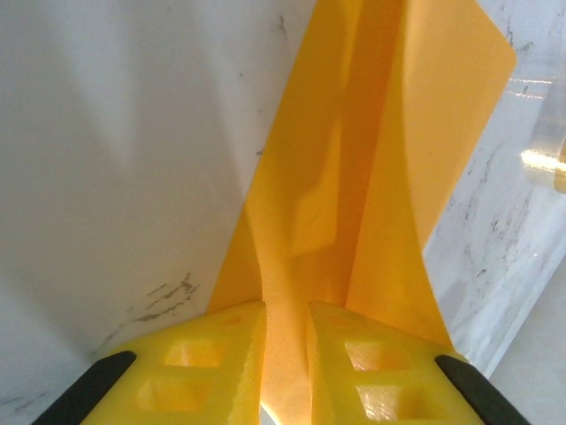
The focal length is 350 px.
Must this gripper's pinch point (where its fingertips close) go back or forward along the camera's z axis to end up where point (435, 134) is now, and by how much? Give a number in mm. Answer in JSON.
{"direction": "forward", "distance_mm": 20}

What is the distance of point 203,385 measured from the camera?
0.056 m

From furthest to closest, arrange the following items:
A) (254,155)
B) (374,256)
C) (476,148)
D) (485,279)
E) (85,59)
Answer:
(485,279), (476,148), (374,256), (254,155), (85,59)

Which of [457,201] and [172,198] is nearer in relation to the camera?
[172,198]

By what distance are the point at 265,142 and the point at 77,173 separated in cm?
3.4

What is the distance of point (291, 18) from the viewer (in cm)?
6.2

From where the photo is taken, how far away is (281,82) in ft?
0.218

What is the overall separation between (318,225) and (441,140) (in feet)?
0.197

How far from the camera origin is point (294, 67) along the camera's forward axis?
67 millimetres

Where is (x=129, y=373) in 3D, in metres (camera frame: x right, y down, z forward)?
(-0.026, 0.027, 0.058)

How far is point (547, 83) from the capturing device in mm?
164

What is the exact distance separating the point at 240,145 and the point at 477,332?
0.331m

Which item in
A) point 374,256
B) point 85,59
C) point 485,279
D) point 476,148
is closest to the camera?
point 85,59

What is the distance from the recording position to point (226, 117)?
62 millimetres

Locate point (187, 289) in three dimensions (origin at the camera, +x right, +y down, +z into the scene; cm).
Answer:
(-2.0, 1.6, 7.2)

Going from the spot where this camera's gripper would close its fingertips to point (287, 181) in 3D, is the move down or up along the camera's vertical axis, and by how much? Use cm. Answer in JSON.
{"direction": "up", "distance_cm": 3.6}

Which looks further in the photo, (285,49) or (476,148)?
(476,148)

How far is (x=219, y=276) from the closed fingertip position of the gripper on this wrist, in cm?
2.8

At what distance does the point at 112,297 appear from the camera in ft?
0.202

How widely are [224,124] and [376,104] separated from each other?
0.148ft

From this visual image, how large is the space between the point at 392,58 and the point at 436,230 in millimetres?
87

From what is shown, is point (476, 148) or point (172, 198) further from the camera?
point (476, 148)

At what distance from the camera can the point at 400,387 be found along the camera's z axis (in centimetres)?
5.7

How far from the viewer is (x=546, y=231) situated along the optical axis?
335 millimetres

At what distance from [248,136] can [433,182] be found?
0.288 ft

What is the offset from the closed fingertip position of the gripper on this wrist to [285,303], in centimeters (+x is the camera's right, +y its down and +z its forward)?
(0.0, -0.4, 0.2)

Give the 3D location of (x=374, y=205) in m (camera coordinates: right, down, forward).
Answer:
(0.028, -0.002, 0.103)
